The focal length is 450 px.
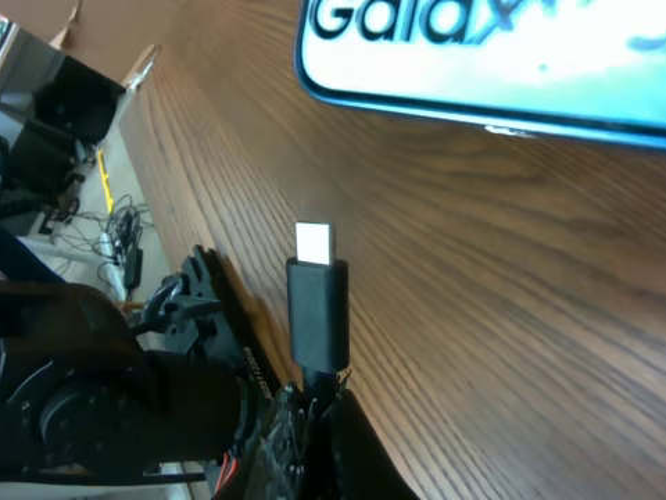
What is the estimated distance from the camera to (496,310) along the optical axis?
227mm

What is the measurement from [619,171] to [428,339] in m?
0.123

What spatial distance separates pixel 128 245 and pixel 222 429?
2285 mm

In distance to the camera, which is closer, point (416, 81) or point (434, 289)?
point (416, 81)

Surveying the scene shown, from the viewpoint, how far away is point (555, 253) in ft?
0.708

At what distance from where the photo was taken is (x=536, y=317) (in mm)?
213

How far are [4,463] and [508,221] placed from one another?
0.255m

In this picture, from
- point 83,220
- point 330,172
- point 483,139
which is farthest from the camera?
point 83,220

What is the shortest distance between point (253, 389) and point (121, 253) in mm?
2306

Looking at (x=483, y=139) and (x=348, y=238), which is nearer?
(x=483, y=139)

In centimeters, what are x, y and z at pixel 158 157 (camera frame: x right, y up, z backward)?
(-21.3, 11.3, -54.7)

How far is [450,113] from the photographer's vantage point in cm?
6.2

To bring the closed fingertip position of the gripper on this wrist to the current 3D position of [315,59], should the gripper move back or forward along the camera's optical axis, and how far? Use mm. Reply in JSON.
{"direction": "back", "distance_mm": 22}

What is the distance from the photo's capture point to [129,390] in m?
0.208

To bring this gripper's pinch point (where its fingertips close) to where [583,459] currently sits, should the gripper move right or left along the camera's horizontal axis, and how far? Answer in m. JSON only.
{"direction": "right", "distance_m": 0.104}

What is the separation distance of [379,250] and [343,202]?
0.171ft

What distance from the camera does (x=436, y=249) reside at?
0.848 ft

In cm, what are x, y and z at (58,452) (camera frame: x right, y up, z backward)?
(-11.8, -8.7, -19.2)

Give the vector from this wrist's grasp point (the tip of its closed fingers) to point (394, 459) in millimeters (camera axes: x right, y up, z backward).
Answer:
(34, -76, -144)

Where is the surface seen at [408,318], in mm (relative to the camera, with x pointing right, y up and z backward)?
(43, -39, -258)

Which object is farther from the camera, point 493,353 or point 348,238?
point 348,238

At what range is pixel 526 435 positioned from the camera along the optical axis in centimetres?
20.1

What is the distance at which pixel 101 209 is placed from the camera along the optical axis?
2.746 m

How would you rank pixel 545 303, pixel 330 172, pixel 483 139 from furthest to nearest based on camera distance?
pixel 330 172
pixel 483 139
pixel 545 303

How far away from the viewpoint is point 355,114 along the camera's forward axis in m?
0.335

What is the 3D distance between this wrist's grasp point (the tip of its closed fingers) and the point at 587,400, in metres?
0.148

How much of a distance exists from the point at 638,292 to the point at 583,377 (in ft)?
0.140
